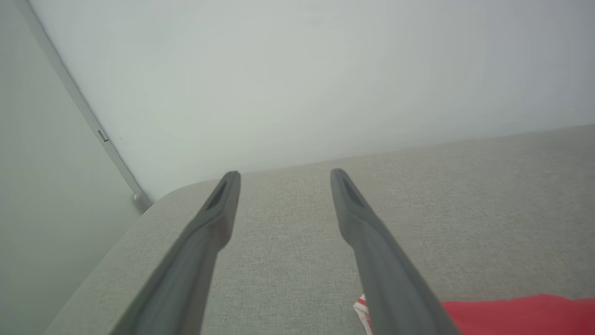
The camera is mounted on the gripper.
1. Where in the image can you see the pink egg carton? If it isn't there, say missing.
missing
2. what is distance of the spot at (137, 79) to the camera
59.6 centimetres
3. Determine whether the garment seen at (512, 316) or the spot at (433, 231) is closer to the camera. If it isn't there, say missing.
the garment seen at (512, 316)
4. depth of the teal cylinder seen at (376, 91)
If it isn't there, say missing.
missing
5. Is the spot at (113, 273) nearer than 21 centimetres to the camera or not?
no
